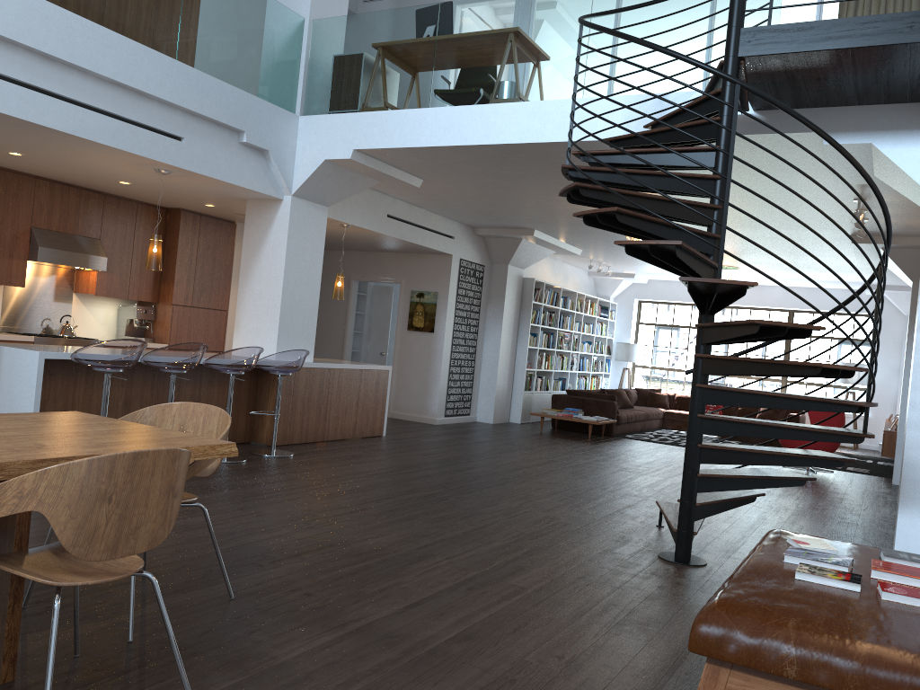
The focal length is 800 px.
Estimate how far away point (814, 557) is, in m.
3.282
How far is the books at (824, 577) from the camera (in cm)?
304.2
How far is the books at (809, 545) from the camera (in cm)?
360.6
